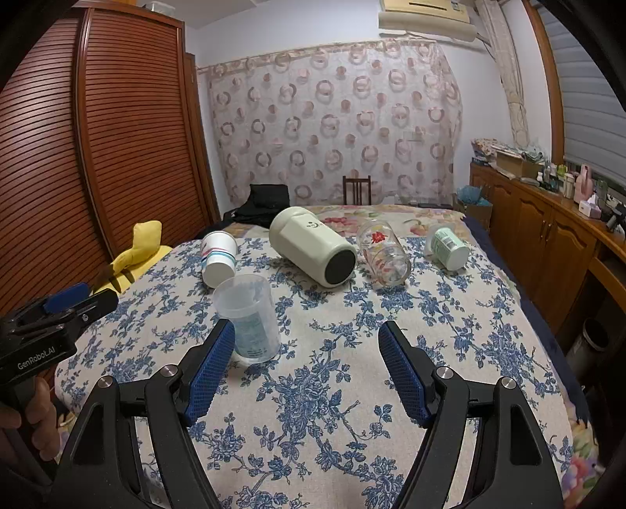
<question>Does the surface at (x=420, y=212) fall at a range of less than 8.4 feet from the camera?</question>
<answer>Yes.</answer>
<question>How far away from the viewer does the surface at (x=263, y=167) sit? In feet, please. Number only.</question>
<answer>7.0</answer>
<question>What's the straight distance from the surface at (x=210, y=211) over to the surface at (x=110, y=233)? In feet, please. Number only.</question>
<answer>2.5</answer>
